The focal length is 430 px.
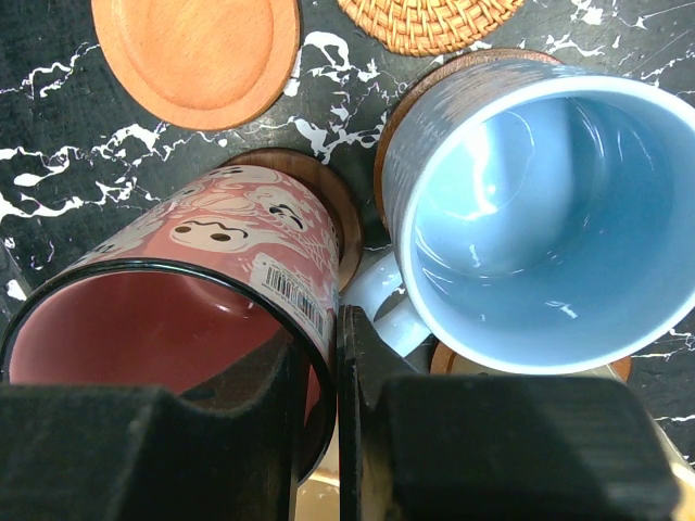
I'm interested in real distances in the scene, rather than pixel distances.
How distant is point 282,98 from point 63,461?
19.4cm

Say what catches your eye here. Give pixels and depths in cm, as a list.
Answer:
- smooth orange grooved coaster [194,50]: 18.8 cm
- glossy pink cup [218,232]: 11.5 cm
- light blue cup [544,207]: 19.3 cm
- dark wooden coaster [342,211]: 21.3 cm

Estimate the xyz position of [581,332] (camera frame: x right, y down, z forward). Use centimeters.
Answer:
(8.0, 2.3, 14.5)

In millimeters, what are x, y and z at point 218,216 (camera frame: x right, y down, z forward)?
(-38, -14, 125)

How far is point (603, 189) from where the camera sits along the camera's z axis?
0.548ft

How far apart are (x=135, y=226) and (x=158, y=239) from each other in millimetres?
21

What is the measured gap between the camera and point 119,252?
0.328ft

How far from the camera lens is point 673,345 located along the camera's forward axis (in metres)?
0.240

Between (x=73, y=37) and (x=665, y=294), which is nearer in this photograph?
(x=665, y=294)

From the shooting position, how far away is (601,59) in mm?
185

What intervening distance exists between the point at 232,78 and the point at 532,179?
5.61 inches

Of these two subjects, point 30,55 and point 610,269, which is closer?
point 610,269

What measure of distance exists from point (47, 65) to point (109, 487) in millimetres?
240

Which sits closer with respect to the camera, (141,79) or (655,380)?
(141,79)

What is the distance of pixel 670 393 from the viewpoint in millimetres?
254

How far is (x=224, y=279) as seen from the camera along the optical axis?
0.318 feet

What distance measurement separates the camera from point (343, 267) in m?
0.226

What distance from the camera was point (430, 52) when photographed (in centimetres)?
18.4
